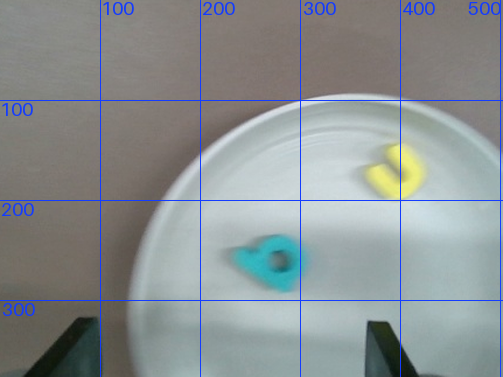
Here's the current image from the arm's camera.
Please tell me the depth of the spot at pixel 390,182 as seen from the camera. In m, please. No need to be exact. 0.22
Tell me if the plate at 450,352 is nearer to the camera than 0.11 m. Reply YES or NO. NO
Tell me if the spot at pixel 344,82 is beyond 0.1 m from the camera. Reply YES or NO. YES
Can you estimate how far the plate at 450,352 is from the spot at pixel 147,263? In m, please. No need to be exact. 0.16
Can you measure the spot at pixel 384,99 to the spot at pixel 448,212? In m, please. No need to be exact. 0.07
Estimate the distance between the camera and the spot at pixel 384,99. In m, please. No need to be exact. 0.20
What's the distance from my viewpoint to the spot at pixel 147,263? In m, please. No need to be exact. 0.20
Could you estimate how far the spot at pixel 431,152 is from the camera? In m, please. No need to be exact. 0.22
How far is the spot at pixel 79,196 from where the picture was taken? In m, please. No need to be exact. 0.22
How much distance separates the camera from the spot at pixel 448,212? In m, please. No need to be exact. 0.22
